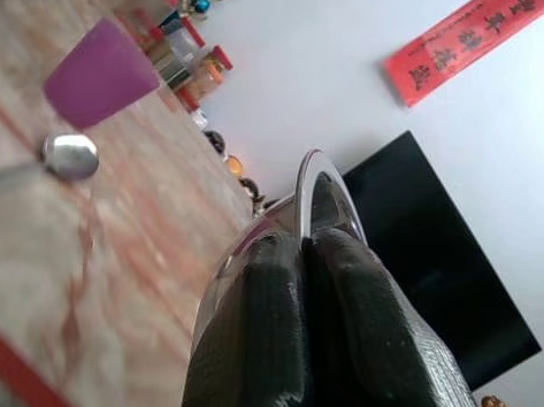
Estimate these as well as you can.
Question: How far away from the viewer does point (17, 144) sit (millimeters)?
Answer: Its depth is about 302 mm.

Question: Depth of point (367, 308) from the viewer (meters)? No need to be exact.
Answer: Approximately 0.06 m.

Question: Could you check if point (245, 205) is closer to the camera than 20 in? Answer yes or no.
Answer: No.

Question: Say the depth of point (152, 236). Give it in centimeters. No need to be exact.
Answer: I'd estimate 41 cm.

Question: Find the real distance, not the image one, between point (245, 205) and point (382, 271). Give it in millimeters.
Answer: About 840 mm apart.

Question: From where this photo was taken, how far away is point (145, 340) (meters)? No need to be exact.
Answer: 0.29 m.

